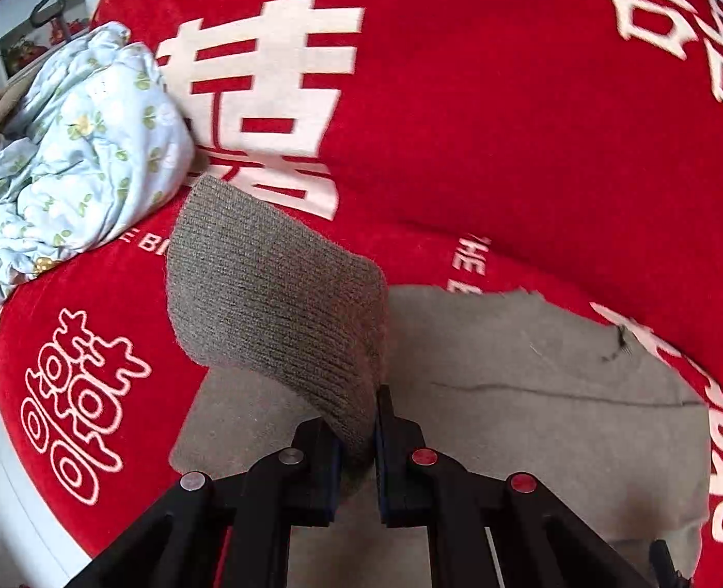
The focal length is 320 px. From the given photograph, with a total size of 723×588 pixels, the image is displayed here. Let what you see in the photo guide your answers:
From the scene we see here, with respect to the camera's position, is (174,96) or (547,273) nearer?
(547,273)

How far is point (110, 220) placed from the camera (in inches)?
11.60

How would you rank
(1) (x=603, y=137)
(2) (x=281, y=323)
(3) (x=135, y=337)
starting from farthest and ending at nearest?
(3) (x=135, y=337) > (1) (x=603, y=137) > (2) (x=281, y=323)

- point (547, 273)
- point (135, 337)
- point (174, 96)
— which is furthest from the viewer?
point (174, 96)

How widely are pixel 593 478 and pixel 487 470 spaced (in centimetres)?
10.0

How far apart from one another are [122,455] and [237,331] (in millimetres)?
233

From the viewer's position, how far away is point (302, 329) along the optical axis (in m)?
0.08

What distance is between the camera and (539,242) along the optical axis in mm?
265

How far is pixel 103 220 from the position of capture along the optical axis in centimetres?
28.8

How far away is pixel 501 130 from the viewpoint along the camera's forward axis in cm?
22.8

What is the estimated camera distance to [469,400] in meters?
0.21

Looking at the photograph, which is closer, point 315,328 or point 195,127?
point 315,328

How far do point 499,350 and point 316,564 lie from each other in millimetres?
210

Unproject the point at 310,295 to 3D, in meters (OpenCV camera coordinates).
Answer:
(-0.014, 0.000, 0.085)

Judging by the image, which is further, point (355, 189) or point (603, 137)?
point (355, 189)

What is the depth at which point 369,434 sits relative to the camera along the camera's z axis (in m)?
0.09

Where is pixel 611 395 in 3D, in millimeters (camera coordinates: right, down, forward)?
(232, 89, 216)

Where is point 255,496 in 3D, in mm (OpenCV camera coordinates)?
(-24, 46, 59)

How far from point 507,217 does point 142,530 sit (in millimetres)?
311

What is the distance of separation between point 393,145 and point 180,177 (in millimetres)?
280

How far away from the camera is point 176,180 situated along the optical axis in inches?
13.70

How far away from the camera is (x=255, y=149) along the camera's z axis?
1.134 feet

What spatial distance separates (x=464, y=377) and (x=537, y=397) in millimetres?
67
